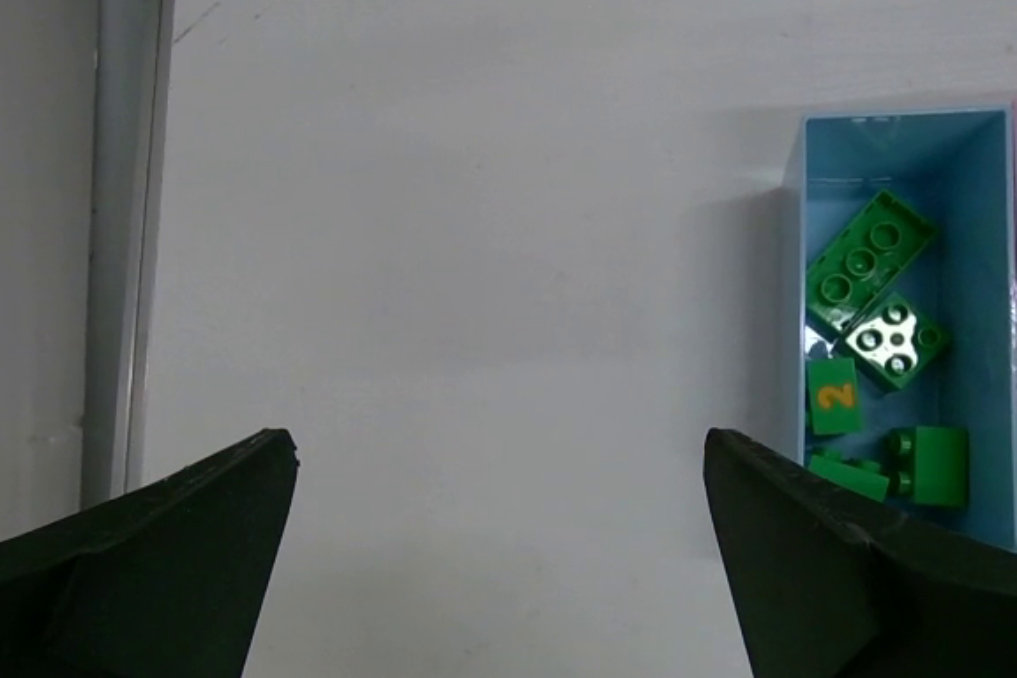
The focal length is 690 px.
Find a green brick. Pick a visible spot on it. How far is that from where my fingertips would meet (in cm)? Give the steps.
Where the fingertips would meet: pixel (493, 443), depth ~ 14.9 cm
Green brick: pixel (887, 235), depth ~ 31.3 cm
Forward = object depth - fingertip depth = 31.3 - 14.9 = 16.4 cm
Right of the fingertips ~ 17.3 cm
Down from the fingertips ~ -7.7 cm
Total distance = sqrt(forward**2 + right**2 + down**2) = sqrt(16.4**2 + 17.3**2 + (-7.7)**2) = 25.1 cm
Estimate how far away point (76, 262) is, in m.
0.466
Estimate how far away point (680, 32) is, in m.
0.359
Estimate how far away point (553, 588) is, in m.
0.337
